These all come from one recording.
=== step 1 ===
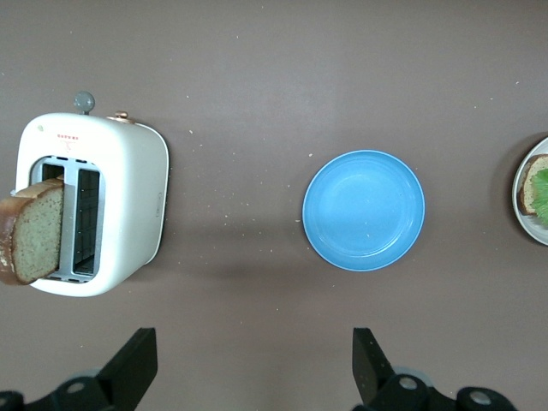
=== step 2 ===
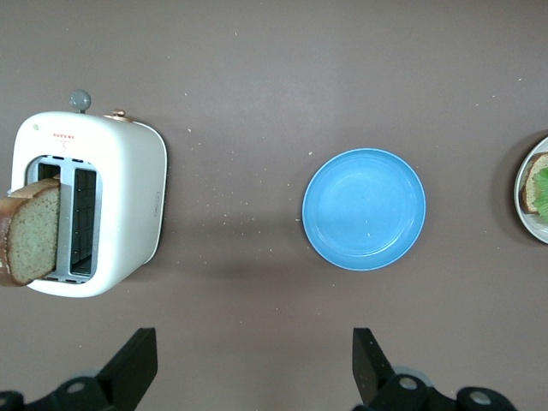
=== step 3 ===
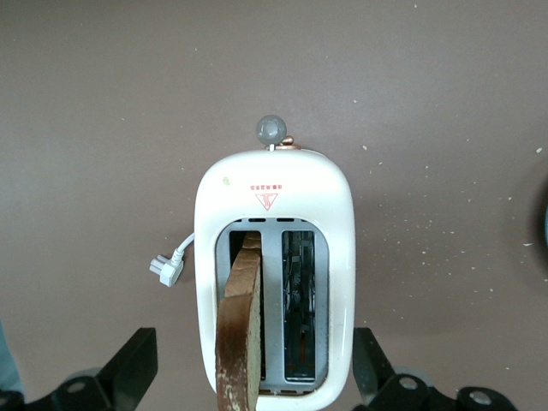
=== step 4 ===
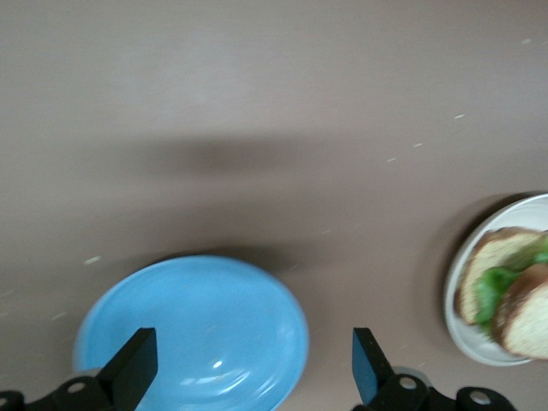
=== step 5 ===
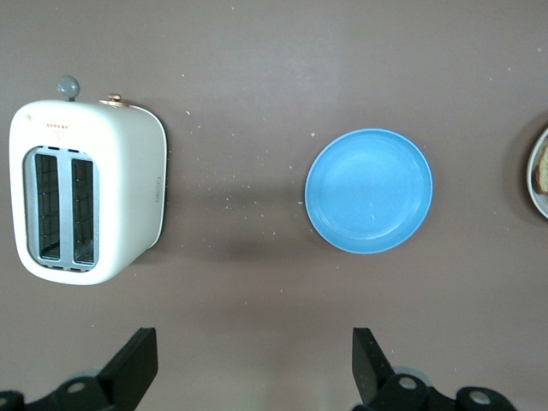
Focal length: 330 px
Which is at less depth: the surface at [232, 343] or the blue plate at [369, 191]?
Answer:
The blue plate at [369, 191].
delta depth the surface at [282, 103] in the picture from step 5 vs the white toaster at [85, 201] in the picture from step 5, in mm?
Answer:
97 mm.
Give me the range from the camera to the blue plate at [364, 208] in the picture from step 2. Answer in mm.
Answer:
546 mm.
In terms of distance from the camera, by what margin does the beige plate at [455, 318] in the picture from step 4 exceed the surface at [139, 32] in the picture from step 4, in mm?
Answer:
110 mm.
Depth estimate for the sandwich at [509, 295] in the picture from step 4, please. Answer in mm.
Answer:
309 mm.
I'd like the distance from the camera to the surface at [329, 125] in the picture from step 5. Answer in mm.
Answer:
517 mm.
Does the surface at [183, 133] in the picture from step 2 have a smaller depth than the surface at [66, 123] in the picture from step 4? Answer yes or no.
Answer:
No.
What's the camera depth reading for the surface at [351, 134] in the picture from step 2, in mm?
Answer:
535 mm.
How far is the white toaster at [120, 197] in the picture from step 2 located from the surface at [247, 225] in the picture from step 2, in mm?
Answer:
219 mm.
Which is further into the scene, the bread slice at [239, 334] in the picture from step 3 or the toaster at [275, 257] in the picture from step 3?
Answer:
The toaster.
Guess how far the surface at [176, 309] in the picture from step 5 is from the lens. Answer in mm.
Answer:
598 mm.
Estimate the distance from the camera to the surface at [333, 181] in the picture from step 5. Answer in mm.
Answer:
529 mm.
